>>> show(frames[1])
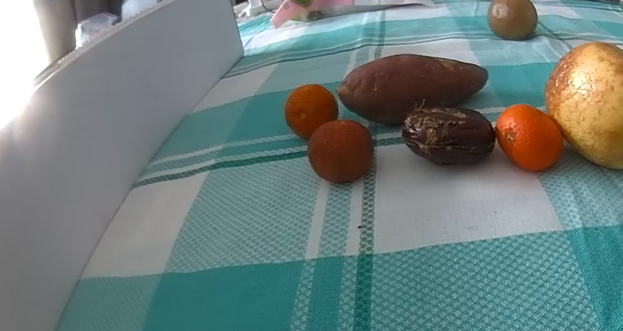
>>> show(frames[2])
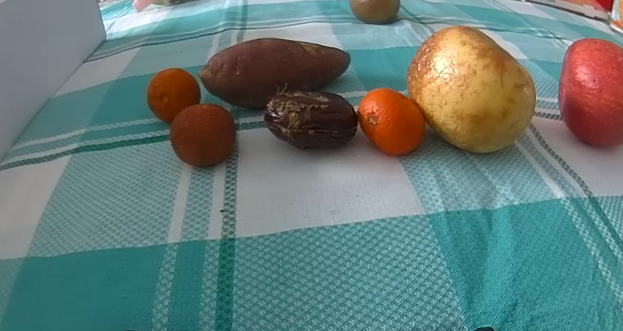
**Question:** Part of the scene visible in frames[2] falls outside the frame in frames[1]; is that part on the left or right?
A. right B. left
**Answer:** A

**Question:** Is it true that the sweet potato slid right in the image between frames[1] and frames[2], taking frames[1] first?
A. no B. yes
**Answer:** A

